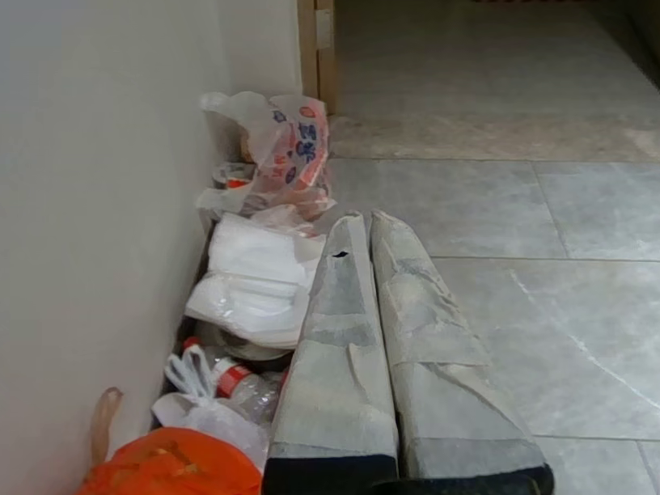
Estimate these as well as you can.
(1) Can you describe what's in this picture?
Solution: A gripper with two worn, tape-wrapped fingers points toward a doorway, beside plastic bags, a bottle and other clutter piled along a wall.
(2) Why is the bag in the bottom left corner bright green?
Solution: It isn't green; it's orange.
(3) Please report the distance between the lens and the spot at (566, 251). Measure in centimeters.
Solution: 114.7cm
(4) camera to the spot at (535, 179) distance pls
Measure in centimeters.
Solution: 133.7cm
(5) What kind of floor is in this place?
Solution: The floor is covered in large grey tiles.
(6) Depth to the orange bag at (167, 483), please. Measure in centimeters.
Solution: 51.1cm
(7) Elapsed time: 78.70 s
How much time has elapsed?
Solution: 78.70 s
